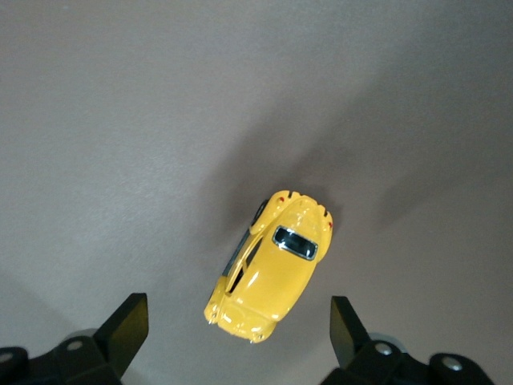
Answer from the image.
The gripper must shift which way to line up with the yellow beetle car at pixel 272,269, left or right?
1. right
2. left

1

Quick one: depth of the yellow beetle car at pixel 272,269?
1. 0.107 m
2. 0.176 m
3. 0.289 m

2

